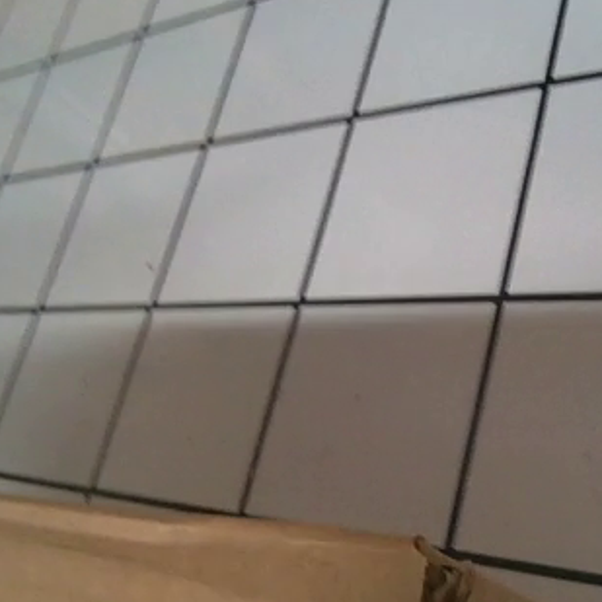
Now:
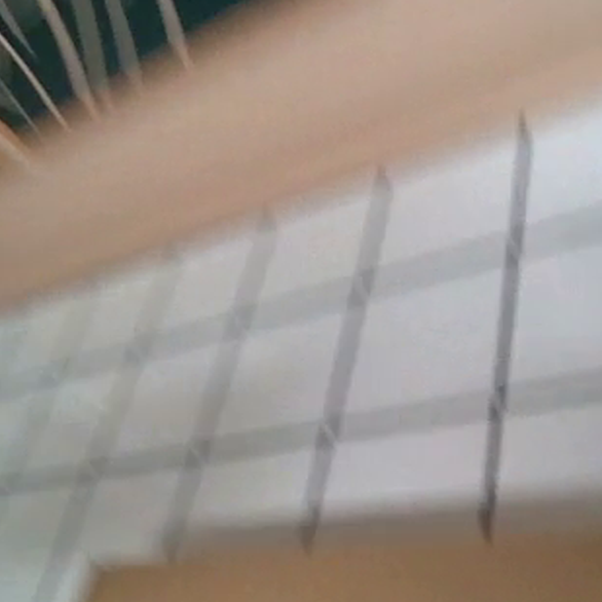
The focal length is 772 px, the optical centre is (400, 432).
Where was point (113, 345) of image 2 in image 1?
[114, 32]
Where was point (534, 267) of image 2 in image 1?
out of view
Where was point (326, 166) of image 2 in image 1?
out of view
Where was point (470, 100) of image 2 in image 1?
out of view
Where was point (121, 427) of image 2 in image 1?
[123, 121]
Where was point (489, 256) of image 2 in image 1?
out of view
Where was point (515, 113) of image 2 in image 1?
out of view
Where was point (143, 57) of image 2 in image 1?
out of view
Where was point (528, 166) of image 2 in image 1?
out of view
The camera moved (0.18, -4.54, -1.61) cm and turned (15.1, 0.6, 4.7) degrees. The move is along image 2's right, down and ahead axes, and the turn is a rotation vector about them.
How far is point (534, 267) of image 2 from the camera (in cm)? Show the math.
In image 1: out of view, so can't triangulate
Depth by eye ≈ 39.8 cm
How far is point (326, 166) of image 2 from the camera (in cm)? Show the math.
In image 1: out of view, so can't triangulate
Depth by eye ≈ 55.4 cm
